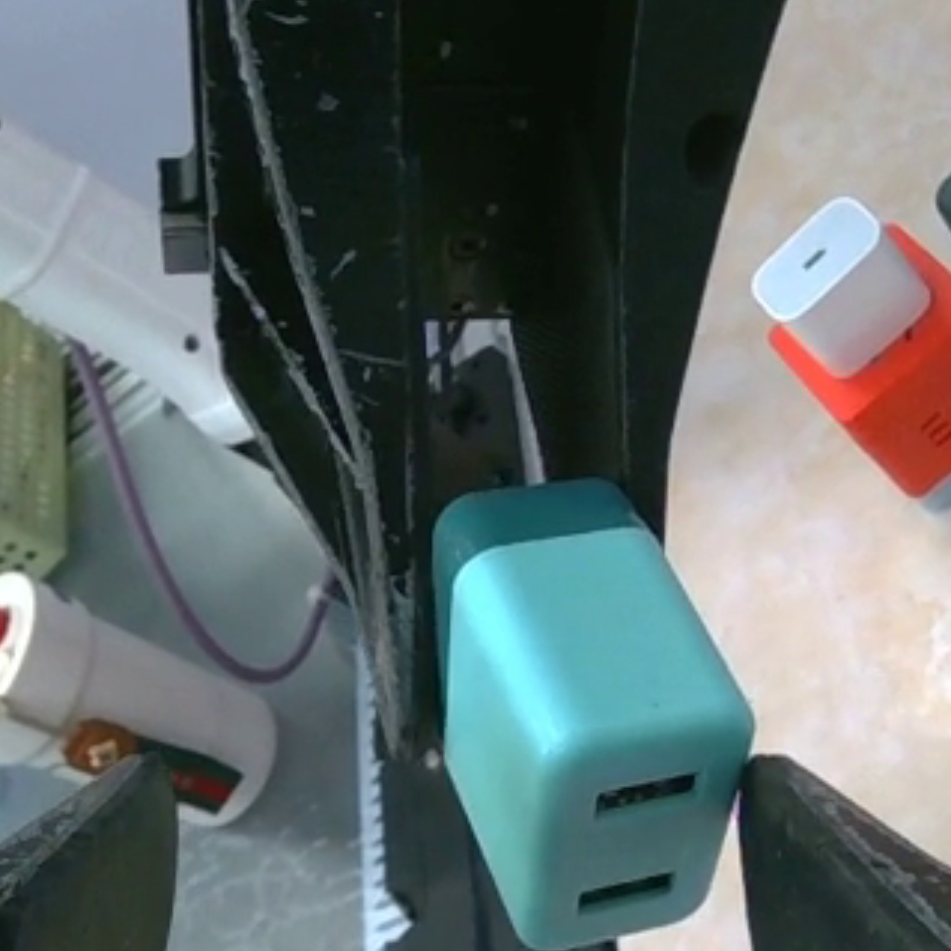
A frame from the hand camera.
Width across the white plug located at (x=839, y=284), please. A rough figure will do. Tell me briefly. I'd estimate 49 millimetres.
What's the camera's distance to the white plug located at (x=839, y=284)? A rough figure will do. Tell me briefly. 402 millimetres, roughly.
